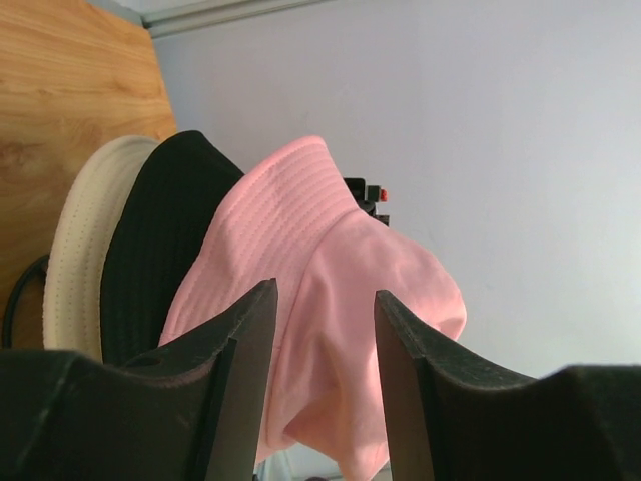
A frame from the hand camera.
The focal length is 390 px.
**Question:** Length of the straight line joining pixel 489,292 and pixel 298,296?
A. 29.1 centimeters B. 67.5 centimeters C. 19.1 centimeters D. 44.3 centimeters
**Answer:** B.

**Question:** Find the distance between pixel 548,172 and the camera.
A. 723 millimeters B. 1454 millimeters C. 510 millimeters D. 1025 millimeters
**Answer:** A.

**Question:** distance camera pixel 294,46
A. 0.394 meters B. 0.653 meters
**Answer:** B.

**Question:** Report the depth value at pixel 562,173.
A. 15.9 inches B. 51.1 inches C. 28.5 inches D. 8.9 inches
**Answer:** C.

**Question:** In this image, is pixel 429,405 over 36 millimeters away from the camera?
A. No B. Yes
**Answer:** B.

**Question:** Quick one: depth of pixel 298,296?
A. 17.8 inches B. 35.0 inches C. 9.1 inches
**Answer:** C.

